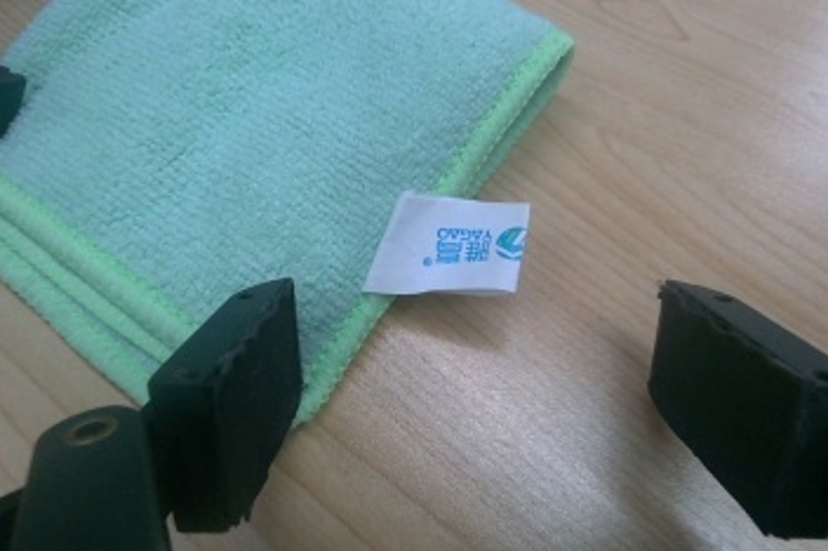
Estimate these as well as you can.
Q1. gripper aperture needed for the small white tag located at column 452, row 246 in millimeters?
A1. About 18 mm

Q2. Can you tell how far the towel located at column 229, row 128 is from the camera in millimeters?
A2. About 111 mm

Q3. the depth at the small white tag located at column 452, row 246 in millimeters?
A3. About 95 mm

